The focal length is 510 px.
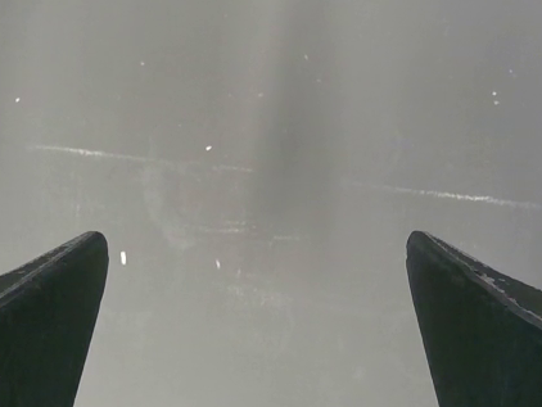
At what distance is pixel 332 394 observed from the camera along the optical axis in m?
0.318

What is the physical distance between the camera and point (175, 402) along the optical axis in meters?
0.332

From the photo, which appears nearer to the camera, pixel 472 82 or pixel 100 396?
pixel 472 82

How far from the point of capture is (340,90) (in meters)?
0.292

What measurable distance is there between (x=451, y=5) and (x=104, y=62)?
0.209 m

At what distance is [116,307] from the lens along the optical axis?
0.328 meters

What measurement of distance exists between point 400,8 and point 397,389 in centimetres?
22.7

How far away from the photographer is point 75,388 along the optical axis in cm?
12.7

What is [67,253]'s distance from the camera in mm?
122

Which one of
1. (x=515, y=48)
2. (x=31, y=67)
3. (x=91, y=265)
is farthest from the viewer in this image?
(x=31, y=67)

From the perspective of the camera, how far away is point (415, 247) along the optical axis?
144 millimetres

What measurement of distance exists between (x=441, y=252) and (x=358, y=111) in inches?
7.07

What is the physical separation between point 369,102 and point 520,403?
0.225 metres

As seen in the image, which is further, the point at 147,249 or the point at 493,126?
the point at 147,249

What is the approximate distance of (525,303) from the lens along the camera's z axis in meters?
0.093

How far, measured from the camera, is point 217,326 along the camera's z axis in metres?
0.321

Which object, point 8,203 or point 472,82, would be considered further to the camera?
point 8,203

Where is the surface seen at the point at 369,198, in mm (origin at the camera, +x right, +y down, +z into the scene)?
(58, -3, 299)

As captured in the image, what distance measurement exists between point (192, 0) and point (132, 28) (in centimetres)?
4.1

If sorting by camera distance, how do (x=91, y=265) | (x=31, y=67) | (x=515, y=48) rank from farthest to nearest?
(x=31, y=67), (x=515, y=48), (x=91, y=265)

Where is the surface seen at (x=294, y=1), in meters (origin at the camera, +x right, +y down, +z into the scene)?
(0.014, -0.118, 0.288)

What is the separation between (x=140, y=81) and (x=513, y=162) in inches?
8.88

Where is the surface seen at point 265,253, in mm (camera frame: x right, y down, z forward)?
(-3, 30, 311)
